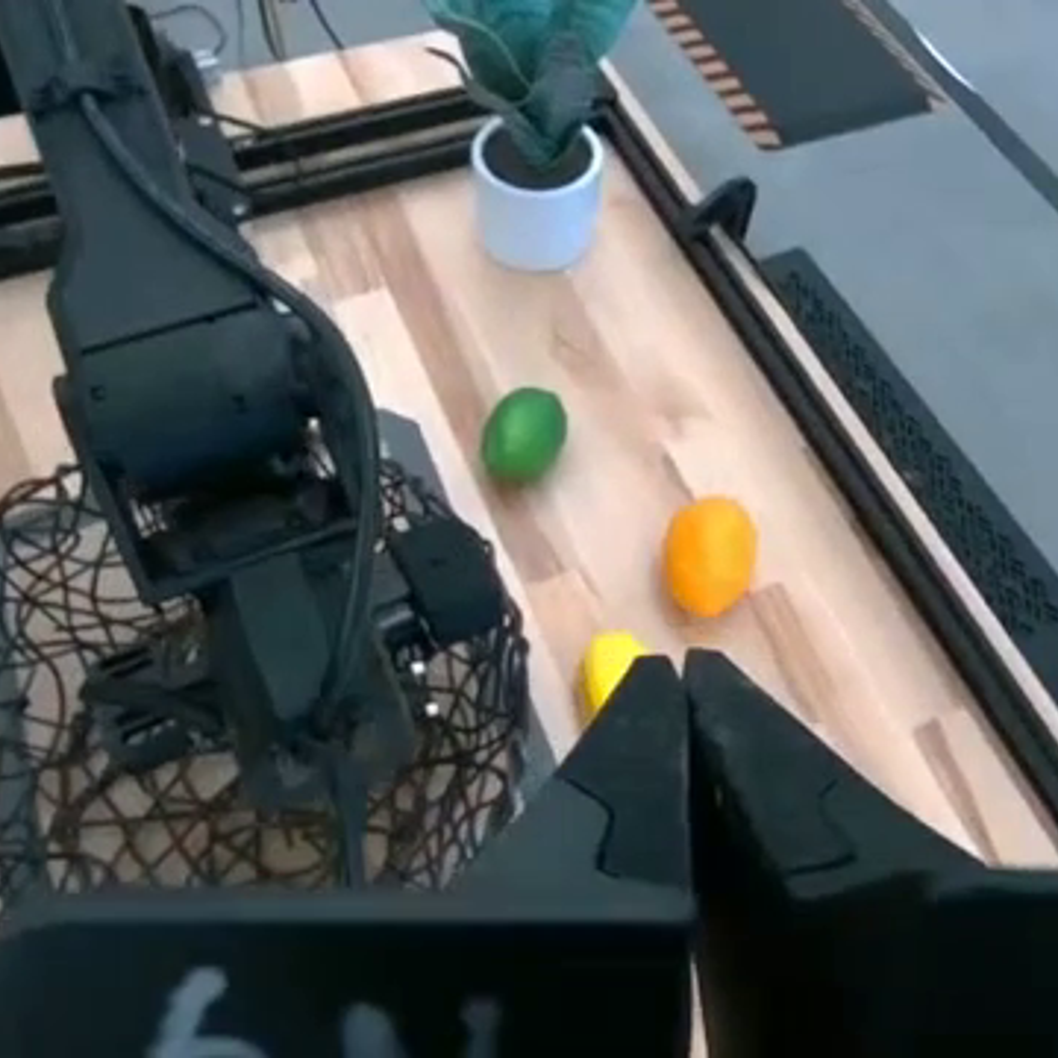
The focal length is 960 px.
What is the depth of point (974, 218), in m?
2.053
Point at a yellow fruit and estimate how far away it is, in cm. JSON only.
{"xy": [709, 562], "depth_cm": 56.2}
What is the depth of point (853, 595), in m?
0.612
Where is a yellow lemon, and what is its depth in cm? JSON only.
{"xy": [598, 659], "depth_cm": 54.0}
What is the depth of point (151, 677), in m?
0.420
